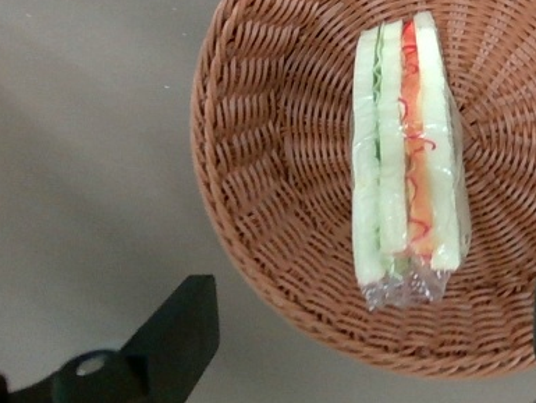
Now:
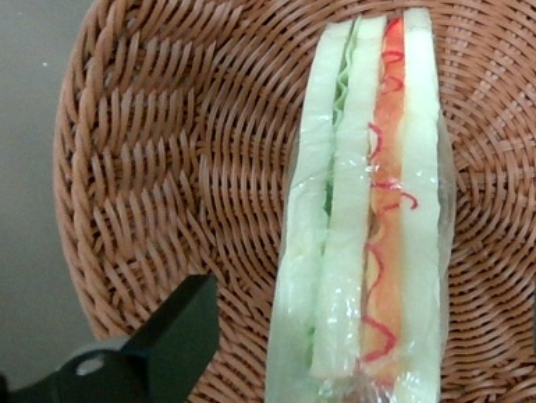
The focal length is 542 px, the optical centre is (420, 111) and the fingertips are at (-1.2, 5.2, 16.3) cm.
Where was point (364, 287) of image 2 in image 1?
[407, 201]
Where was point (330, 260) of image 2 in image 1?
[383, 185]
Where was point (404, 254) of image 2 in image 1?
[429, 177]
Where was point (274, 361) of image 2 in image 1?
[358, 249]
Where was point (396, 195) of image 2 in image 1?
[421, 142]
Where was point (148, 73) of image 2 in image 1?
[243, 83]
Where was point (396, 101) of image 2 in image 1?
[414, 80]
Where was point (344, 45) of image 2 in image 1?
[375, 45]
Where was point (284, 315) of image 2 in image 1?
[360, 222]
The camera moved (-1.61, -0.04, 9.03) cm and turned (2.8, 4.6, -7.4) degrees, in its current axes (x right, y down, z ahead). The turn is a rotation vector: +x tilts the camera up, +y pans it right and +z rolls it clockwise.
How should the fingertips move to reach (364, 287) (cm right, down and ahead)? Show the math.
Same point in image 1: (407, 201)
Lens distortion: small
Without the rotation = (407, 201) rotated by (-2.8, -4.6, 7.4) degrees = (350, 224)
Shift in y = 224 − 287 = -63 px
Pixels from centre = 224 − 111 = 113 px
Depth = (focal length × move down − pixels from centre × move ahead) ÷ shift = (542 × (-0.04) − 113 × 9.03) ÷ (-63) = (-21.68 − 1020.39) ÷ (-63) = -1042.07 ÷ (-63) = 16.5 cm
Right of the camera = (x − centre x) × depth ÷ focal length = (364 − 420) × 16.5 ÷ 542 = -1.7 cm
Down from the camera = (y − centre y) × depth ÷ focal length = (287 − 111) × 16.5 ÷ 542 = 5.4 cm
Offset = (right, down, depth) − fingertips = (-1.7, 5.4, 16.5) − (-1.2, 5.2, 16.3) = (-0.5, 0.2, 0.2) cm
Between the fingers? yes
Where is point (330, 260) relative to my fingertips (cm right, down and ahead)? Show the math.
Same point in image 1: (383, 185)
Lens distortion: small
Without the rotation = (383, 185) rotated by (-2.8, -4.6, 7.4) degrees = (327, 205)
Shift in y = 205 − 260 = -55 px
Pixels from centre = 205 − 111 = 94 px
Depth = (focal length × move down − pixels from centre × move ahead) ÷ shift = (542 × (-0.04) − 94 × 9.03) ÷ (-55) = (-21.68 − 848.82) ÷ (-55) = -870.5 ÷ (-55) = 15.8 cm
Right of the camera = (x − centre x) × depth ÷ focal length = (330 − 420) × 15.8 ÷ 542 = -2.6 cm
Down from the camera = (y − centre y) × depth ÷ focal length = (260 − 111) × 15.8 ÷ 542 = 4.3 cm
Offset = (right, down, depth) − fingertips = (-2.6, 4.3, 15.8) − (-1.2, 5.2, 16.3) = (-1.4, -0.9, -0.5) cm
Between the fingers? maybe
